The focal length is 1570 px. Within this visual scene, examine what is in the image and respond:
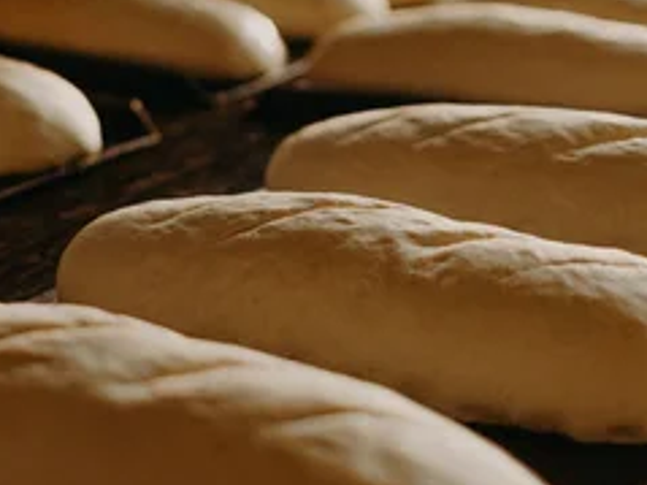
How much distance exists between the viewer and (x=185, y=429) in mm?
912

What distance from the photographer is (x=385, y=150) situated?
5.43ft

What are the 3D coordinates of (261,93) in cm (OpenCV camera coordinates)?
(-8, -20, 213)

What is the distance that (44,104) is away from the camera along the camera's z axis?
1819 mm

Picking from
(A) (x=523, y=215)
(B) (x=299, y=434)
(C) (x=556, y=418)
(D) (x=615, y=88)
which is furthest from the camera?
(D) (x=615, y=88)

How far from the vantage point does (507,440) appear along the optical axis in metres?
1.17

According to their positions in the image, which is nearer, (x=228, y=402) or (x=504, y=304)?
(x=228, y=402)

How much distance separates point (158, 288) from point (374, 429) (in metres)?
0.42

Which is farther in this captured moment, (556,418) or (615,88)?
(615,88)

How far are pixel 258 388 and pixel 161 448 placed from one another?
68mm

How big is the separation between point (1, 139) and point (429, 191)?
0.50 m

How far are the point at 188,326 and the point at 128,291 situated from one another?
6cm

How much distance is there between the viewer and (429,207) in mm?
1606

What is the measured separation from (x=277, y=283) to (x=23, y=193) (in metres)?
0.60

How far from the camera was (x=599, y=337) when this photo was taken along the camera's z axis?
116 centimetres

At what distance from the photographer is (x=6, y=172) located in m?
1.79

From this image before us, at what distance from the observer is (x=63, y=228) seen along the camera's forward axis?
166cm

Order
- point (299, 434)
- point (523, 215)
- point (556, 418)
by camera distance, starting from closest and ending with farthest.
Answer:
point (299, 434) < point (556, 418) < point (523, 215)

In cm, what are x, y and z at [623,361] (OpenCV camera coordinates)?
(21, 8, 115)

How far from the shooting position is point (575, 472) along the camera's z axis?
1.12 meters

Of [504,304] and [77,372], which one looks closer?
[77,372]

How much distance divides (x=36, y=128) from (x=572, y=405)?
0.85 meters

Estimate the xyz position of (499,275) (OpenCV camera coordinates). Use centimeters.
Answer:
(13, 2, 121)
